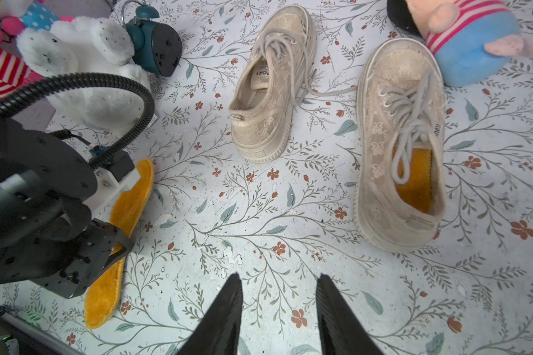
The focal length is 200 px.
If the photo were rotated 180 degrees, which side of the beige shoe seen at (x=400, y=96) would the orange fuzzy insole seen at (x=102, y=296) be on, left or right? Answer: right
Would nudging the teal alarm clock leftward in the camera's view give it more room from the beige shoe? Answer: yes
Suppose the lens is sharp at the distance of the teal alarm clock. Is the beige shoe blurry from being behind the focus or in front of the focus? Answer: in front of the focus
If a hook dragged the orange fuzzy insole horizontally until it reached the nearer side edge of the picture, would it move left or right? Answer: left
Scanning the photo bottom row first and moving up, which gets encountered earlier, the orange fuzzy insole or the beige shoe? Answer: the orange fuzzy insole
